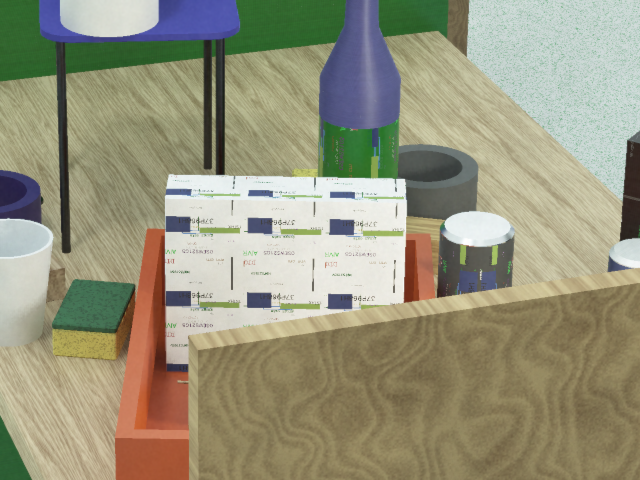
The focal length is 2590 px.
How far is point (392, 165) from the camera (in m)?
2.43
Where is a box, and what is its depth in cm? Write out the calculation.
Location: (277, 251)
Opposite edges: (165, 273), (403, 273)
Size in pixels = 403 - 165 = 238 px
Actual size ~ 20.6 cm
Distance from the camera = focal length * actual size / size in pixels = 2590 * 20.6 / 238 = 224.2 cm
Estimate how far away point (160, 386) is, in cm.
225.3
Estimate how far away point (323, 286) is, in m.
2.24
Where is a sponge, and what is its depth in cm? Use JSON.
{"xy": [94, 319], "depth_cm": 229.8}
